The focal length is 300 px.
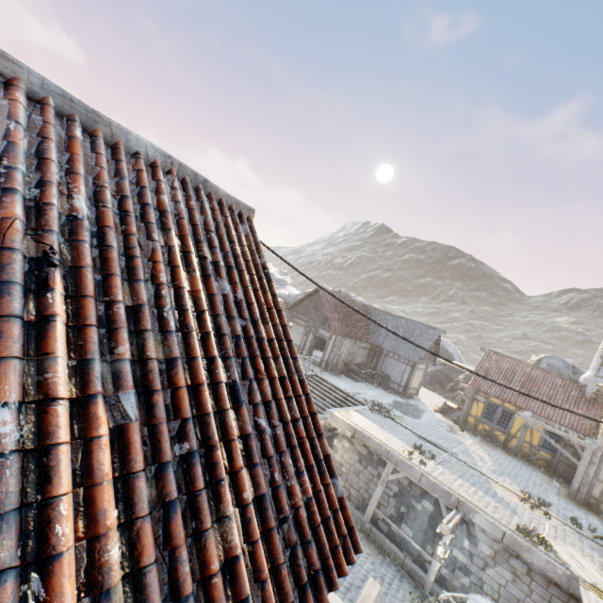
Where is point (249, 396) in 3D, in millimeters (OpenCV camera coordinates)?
(-469, 850, 2705)

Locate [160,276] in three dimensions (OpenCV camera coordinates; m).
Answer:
(-1.16, -0.21, 2.48)

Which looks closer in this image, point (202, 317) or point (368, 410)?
point (202, 317)

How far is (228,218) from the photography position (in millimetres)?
3852

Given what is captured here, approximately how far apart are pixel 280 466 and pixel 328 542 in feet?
2.68

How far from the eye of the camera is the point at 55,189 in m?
2.07

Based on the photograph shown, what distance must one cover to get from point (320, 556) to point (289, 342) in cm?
203

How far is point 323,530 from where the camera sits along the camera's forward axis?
106 inches

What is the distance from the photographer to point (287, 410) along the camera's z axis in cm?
309

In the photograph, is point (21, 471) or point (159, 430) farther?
point (159, 430)

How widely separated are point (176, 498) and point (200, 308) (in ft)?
4.74

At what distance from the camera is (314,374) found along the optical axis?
21.1 metres

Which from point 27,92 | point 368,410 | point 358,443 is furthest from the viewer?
point 368,410

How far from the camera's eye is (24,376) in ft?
4.91

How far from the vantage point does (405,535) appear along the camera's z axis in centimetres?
1159

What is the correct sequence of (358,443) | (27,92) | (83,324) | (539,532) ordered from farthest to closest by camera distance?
1. (358,443)
2. (539,532)
3. (27,92)
4. (83,324)

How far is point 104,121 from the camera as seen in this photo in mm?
2750

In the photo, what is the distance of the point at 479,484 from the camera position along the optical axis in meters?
12.8

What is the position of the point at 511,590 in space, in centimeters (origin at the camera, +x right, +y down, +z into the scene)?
(663, 913, 953)

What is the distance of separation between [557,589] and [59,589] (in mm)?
13772

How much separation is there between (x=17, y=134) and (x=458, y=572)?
1527 centimetres

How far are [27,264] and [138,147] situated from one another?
184 centimetres

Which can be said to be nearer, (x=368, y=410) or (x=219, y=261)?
(x=219, y=261)
